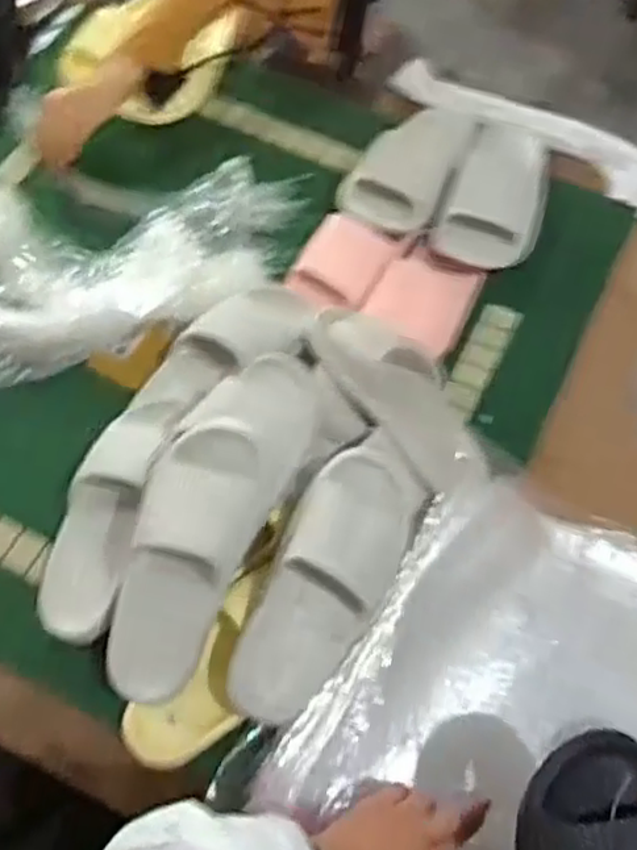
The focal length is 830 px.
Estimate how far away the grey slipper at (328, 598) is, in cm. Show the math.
Edges: (384, 445), (256, 721)
Real size across the view ≈ 28.5 cm
Size in the image = √((384 - 256)² + (721 - 445)²) = 304 px
Depth = focal length × real size / size in the image = 830 × 28.5 / 304 = 77.8 cm
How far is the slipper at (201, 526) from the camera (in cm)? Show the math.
Edges: (293, 354), (115, 689)
Real size across the view ≈ 36.2 cm
Size in the image = √((293 - 115)² + (689 - 354)²) = 379 px
Depth = focal length × real size / size in the image = 830 × 36.2 / 379 = 79.3 cm
